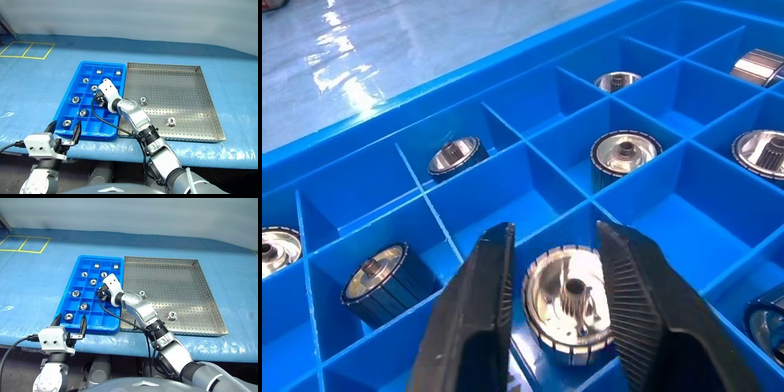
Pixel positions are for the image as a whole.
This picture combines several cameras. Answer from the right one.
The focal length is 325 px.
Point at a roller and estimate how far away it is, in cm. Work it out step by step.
Pixel: (569, 303)
Opposite edges: (556, 247), (575, 365)
Apparent size = √((575 - 556)² + (365 - 247)²) = 120 px
True size ≈ 4.3 cm
Depth = focal length × true size / apparent size = 325 × 4.3 / 120 = 11.6 cm
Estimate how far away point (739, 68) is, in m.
0.191
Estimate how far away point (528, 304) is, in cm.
12.3
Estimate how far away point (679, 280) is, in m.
0.068
